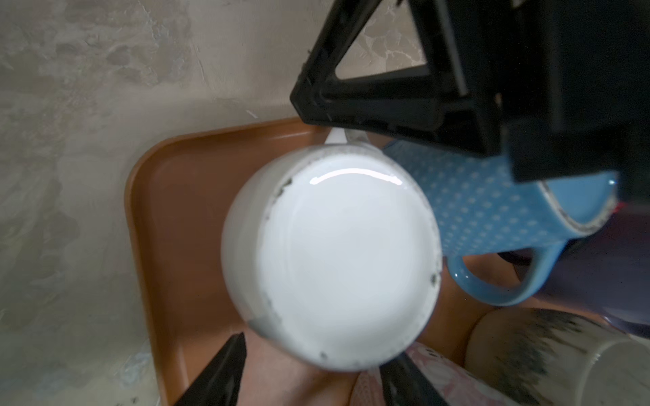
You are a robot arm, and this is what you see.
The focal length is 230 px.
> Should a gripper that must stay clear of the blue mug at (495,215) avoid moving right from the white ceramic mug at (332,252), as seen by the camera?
yes
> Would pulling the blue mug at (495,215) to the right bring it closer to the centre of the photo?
no
